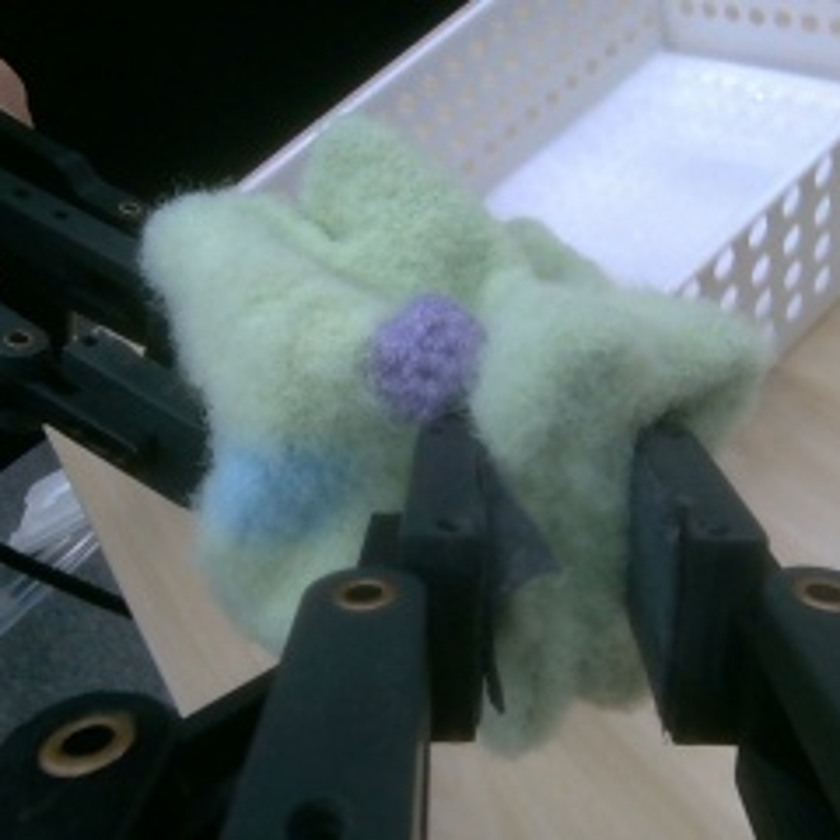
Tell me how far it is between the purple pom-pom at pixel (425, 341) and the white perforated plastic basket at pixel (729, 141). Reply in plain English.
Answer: In the real scene, the purple pom-pom at pixel (425, 341) and the white perforated plastic basket at pixel (729, 141) are separated by 12.7 in, point to point.
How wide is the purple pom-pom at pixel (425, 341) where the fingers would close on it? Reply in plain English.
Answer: Edge to edge, the purple pom-pom at pixel (425, 341) spans 0.6 in.
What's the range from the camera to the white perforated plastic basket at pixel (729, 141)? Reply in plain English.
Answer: The z-distance from the camera to the white perforated plastic basket at pixel (729, 141) is 14.0 in.
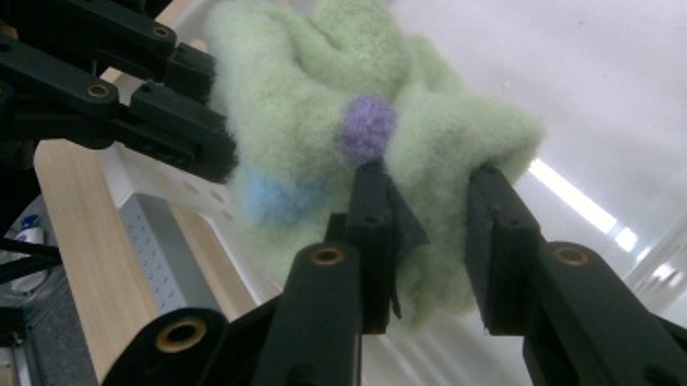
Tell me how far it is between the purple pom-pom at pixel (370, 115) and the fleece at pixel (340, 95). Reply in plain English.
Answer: In the real scene, the purple pom-pom at pixel (370, 115) and the fleece at pixel (340, 95) are separated by 0.4 in, point to point.
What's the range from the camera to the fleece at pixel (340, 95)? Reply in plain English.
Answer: The z-distance from the camera to the fleece at pixel (340, 95) is 3.7 in.
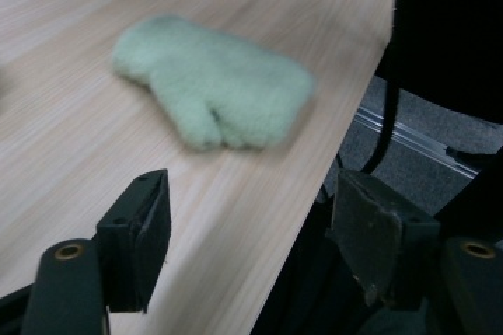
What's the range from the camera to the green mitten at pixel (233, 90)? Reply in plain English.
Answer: The z-distance from the camera to the green mitten at pixel (233, 90) is 6.7 in.
